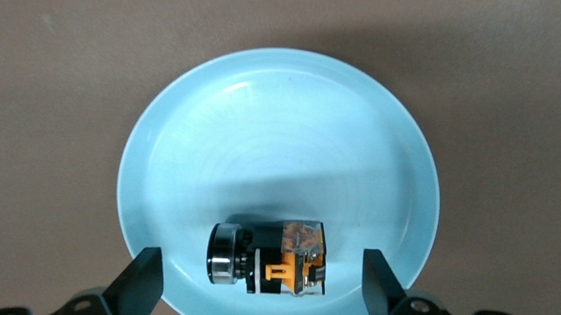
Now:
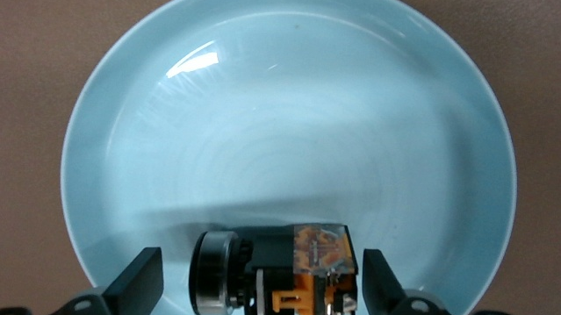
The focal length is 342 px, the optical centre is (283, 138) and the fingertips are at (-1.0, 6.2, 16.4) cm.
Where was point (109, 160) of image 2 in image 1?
[150, 169]
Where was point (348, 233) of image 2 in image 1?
[323, 228]
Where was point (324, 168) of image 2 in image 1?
[307, 178]
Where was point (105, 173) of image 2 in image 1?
[147, 178]
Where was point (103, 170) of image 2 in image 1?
[145, 176]
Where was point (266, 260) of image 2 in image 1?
[262, 243]
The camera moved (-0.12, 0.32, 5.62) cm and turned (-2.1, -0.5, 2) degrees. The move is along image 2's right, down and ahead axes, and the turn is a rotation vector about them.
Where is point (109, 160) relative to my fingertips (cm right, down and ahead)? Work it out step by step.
Match in image 1: (150, 169)
Lens distortion: small
Without the rotation = (150, 169) rotated by (2.1, 0.5, -2) degrees = (155, 161)
Shift in x = 155 − 109 = 46 px
Pixels from centre = 155 − 283 = -128 px
Depth = (focal length × move right − pixels from centre × move ahead) / shift = (342 × (-0.12) − (-128) × 5.62) / 46 = (-41.04 − (-719.36)) / 46 = 678.32 / 46 = 14.7 cm
Right of the camera = (x − centre x) × depth / focal length = (109 − 283) × 14.7 / 342 = -7.5 cm
Down from the camera = (y − centre y) × depth / focal length = (160 − 138) × 14.7 / 342 = 0.9 cm
Offset = (right, down, depth) − fingertips = (-7.5, 0.9, 14.7) − (-1.0, 6.2, 16.4) = (-6.5, -5.3, -1.7) cm
Would closing now pinch that exact spot? no
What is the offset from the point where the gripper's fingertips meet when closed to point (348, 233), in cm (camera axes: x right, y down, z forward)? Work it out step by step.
Match in image 1: (323, 228)
Lens distortion: small
Without the rotation = (323, 228) rotated by (2.1, 0.5, -2) degrees = (329, 213)
Shift in y = 213 − 233 = -20 px
Pixels from centre = 213 − 138 = 75 px
Depth = (focal length × move down − pixels from centre × move ahead) / shift = (342 × 0.32 − 75 × 5.62) / (-20) = (109.44 − 421.5) / (-20) = -312.06 / (-20) = 15.6 cm
Right of the camera = (x − centre x) × depth / focal length = (348 − 283) × 15.6 / 342 = 3.0 cm
Down from the camera = (y − centre y) × depth / focal length = (233 − 138) × 15.6 / 342 = 4.3 cm
Offset = (right, down, depth) − fingertips = (3.0, 4.3, 15.6) − (-1.0, 6.2, 16.4) = (4.0, -1.9, -0.8) cm
Would closing now pinch that exact spot? no
